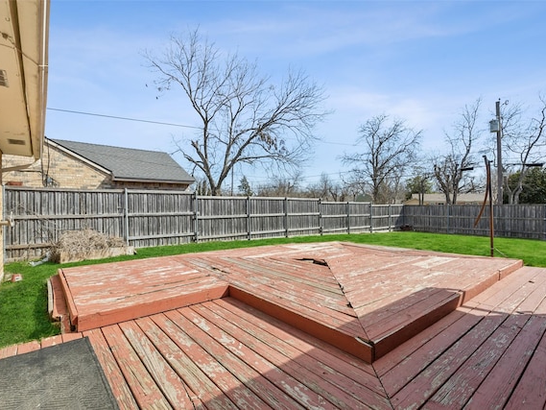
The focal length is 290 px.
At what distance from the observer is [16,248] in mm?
5747

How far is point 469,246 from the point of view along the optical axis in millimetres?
8550

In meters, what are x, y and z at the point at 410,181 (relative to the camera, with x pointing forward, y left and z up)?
(31.29, -14.69, 2.48)

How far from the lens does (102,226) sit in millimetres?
6982

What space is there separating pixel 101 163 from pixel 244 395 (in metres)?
13.6

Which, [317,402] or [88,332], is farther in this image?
[88,332]

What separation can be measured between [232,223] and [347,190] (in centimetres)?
2180

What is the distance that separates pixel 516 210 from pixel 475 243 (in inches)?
179

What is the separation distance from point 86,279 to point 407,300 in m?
3.68

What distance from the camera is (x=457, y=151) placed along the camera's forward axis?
21.4 metres

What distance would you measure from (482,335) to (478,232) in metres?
13.1

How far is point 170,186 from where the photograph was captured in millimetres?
13956

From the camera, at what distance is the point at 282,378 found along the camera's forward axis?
1.67 meters

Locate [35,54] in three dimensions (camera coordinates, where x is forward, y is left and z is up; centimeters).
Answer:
(174, 150, 95)

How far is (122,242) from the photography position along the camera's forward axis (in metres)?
6.73

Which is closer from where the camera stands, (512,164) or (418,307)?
(418,307)

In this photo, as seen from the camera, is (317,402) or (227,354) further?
(227,354)

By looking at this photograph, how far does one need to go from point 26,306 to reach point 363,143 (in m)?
22.7

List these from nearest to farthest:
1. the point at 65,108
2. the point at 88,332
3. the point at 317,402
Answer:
the point at 317,402 < the point at 88,332 < the point at 65,108

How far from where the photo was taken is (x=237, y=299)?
3.10 m

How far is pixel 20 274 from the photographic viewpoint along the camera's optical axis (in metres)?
4.55

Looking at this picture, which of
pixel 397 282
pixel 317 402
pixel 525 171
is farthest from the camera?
pixel 525 171

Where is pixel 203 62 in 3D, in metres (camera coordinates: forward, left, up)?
(13.64, 3.34, 6.83)
